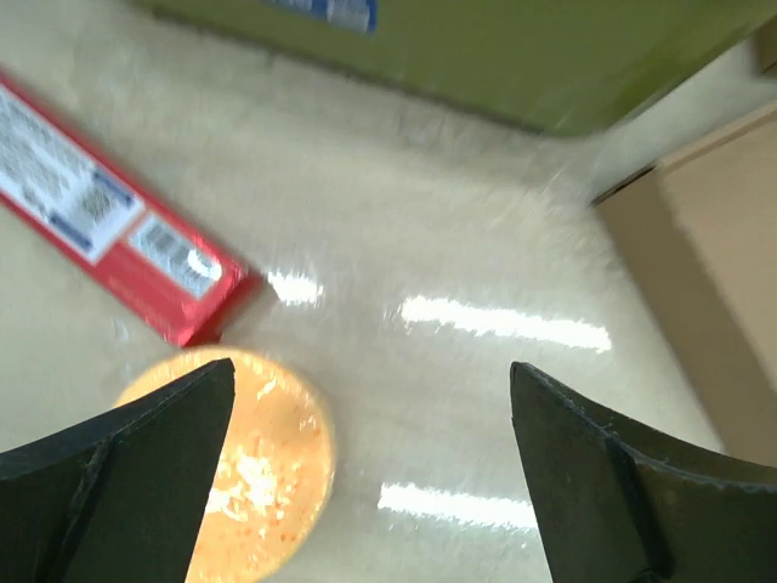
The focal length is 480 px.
Input: If the gripper slid straight sideways into the round yellow disc, which side of the round yellow disc, as the camera sees it, would not take the hit, left or right?
Output: left
Input: Is the statement 'the round yellow disc is to the right of the gripper, as the camera sees it' true or false?
Output: false
